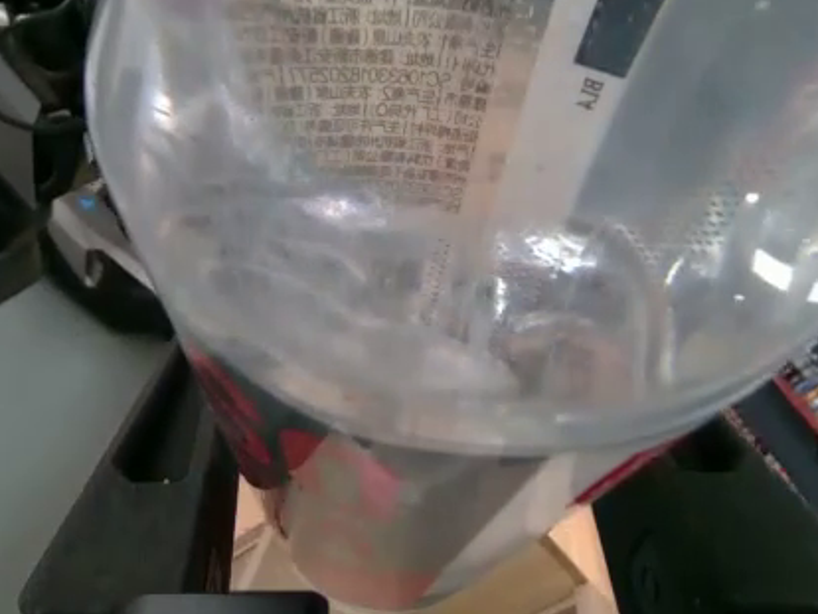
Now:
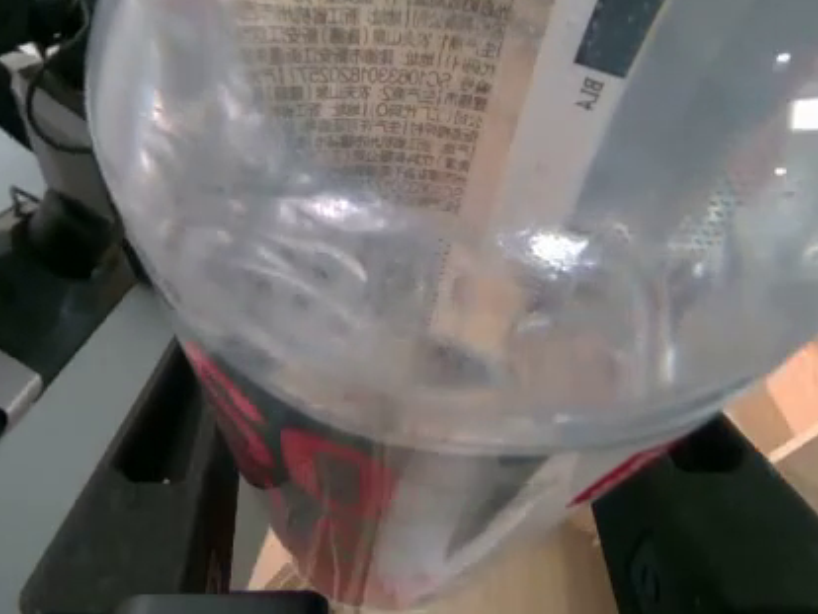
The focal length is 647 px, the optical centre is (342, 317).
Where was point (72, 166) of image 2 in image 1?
[5, 138]
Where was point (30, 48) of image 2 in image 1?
[0, 8]
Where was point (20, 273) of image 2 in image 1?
out of view
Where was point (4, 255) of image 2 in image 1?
out of view
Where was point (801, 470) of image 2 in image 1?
out of view
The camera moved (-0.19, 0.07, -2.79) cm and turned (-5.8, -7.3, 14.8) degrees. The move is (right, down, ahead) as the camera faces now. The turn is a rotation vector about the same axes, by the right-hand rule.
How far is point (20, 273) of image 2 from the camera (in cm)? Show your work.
Same point in image 1: out of view, so can't triangulate
Depth by eye ≈ 61.7 cm
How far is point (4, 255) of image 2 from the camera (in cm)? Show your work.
Same point in image 1: out of view, so can't triangulate
Depth by eye ≈ 61.9 cm
